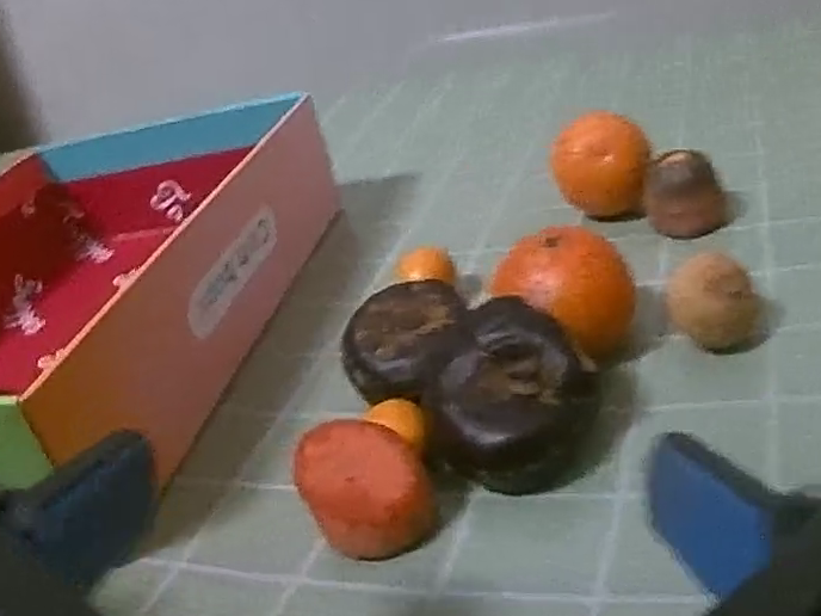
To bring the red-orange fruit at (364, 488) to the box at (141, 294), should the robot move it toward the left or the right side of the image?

left

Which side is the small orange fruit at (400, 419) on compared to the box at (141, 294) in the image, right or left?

right

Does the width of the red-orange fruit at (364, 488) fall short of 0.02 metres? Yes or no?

no

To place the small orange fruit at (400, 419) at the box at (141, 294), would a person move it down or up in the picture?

up

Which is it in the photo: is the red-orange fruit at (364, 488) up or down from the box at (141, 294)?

down

